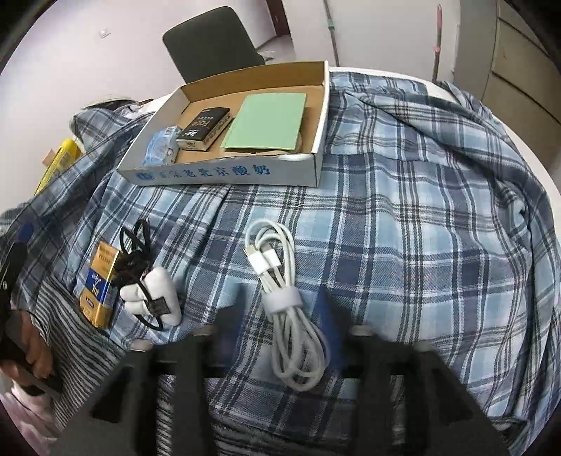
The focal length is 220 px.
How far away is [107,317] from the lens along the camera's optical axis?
15.5 cm

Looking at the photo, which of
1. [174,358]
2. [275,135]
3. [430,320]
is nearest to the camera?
[174,358]

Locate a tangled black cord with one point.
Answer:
(135, 256)

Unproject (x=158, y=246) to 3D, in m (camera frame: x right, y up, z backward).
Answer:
(-0.119, -0.012, -0.189)

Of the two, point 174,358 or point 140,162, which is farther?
point 140,162

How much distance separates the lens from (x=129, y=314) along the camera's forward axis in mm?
157

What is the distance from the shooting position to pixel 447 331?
0.101 m

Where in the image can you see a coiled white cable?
(281,291)

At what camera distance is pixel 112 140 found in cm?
23.7

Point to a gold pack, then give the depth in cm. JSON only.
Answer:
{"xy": [100, 277], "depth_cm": 16.6}

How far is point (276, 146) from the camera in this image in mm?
174

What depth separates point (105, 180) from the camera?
241mm

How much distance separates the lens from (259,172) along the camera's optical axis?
16.9 centimetres

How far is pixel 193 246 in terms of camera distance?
172mm

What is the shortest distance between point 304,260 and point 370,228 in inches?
2.12

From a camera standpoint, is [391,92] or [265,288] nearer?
[265,288]

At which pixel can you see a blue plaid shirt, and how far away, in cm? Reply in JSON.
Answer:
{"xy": [403, 210], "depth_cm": 14.8}

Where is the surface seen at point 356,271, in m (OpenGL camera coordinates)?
(0.053, -0.025, -0.138)

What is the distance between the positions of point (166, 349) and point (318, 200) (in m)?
0.146

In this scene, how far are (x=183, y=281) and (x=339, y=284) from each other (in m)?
0.121

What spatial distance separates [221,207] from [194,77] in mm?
1020
